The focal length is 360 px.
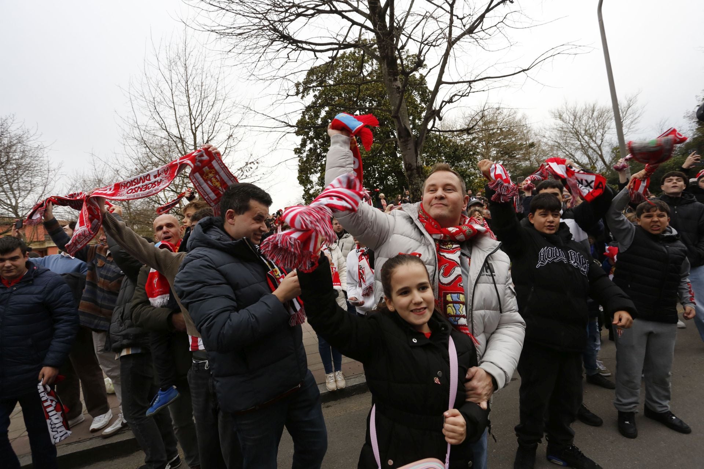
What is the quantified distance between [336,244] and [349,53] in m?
10.1

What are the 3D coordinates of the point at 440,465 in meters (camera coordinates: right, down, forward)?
(0.36, 0.94, 1.46)

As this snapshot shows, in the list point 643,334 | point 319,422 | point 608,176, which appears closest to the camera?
point 319,422

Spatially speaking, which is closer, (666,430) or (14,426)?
(666,430)

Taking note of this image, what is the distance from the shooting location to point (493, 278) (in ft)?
5.90

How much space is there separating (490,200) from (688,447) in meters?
2.77

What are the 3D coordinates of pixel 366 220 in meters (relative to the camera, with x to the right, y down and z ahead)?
(0.07, -0.06, 1.64)

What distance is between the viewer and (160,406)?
247 cm

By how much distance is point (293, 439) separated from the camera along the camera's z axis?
2.21 metres

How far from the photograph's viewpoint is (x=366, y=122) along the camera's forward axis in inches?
66.3

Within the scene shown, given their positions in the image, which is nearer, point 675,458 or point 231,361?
point 231,361

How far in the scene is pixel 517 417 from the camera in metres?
3.57

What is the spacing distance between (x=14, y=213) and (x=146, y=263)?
1227 cm

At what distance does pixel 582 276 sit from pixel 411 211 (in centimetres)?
185

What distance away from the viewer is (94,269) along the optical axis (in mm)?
3926

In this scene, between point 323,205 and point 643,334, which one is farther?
point 643,334

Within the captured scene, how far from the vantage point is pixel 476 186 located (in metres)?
17.9

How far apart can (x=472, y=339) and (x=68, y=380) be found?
4.84 m

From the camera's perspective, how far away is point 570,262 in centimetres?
279

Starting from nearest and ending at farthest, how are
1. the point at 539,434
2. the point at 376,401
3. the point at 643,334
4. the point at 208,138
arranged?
the point at 376,401 < the point at 539,434 < the point at 643,334 < the point at 208,138

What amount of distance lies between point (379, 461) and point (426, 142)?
1428cm

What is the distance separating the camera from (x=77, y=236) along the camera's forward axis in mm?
2199

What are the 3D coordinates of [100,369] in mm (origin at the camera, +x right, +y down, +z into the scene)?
(-3045, 1641, 4344)
